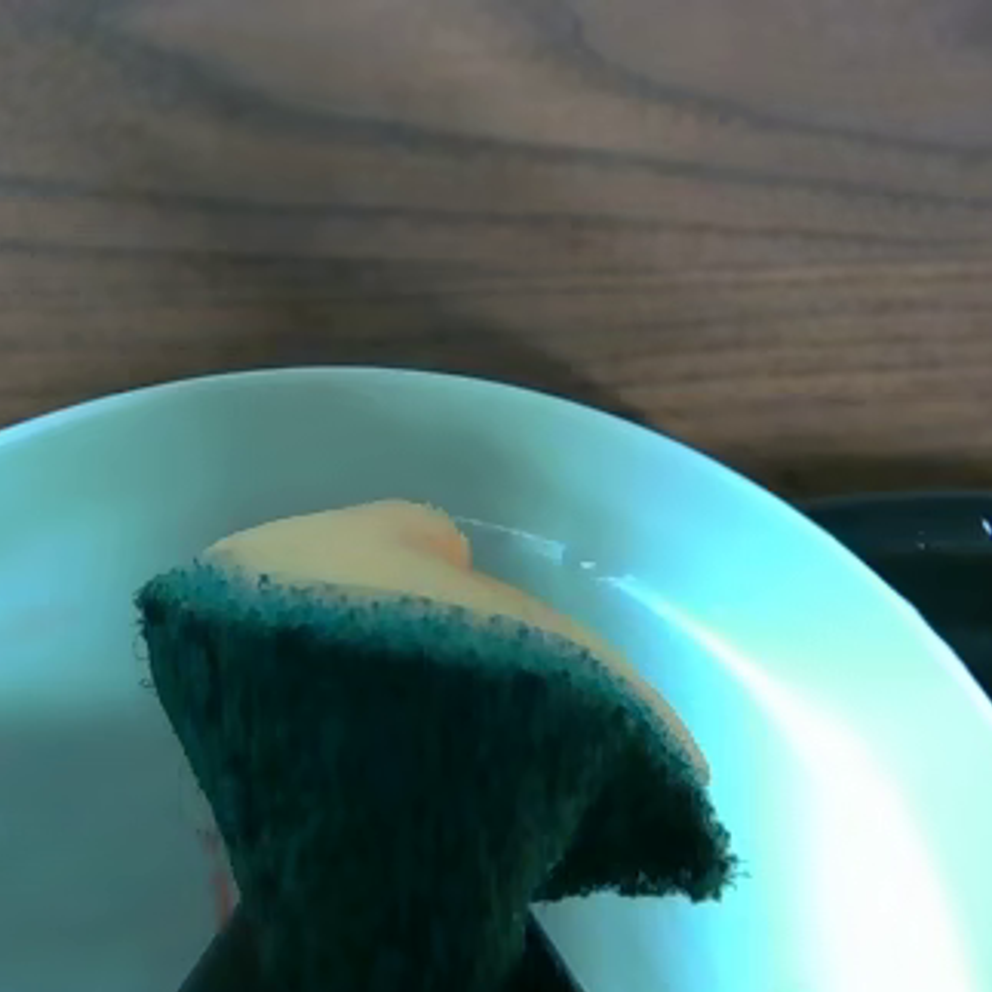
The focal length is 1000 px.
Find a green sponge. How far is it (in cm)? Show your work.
Position in the image: (446, 778)
Endpoints: (231, 861), (641, 704)
Span in the image = √((641 - 231)² + (861 - 704)²) = 439 px
True span ≈ 3.0 cm
Depth = focal length × true span / span in the image = 1000 × 3.0 / 439 = 6.8 cm
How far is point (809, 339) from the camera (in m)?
0.179
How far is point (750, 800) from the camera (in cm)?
12.7
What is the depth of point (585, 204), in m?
0.182
